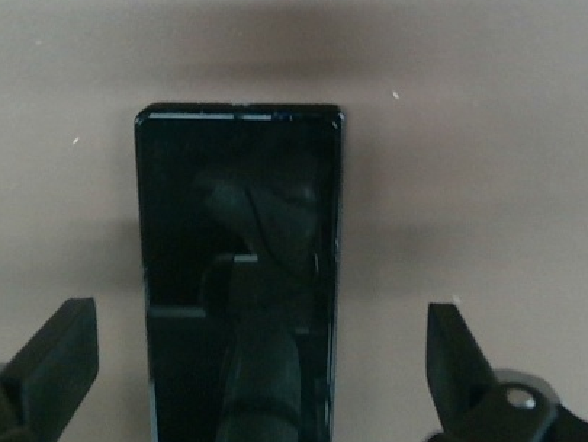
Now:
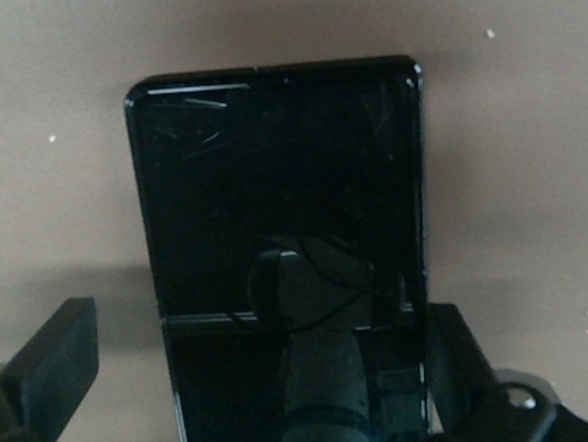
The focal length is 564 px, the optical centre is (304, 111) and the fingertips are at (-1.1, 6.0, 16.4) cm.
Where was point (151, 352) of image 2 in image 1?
[130, 293]
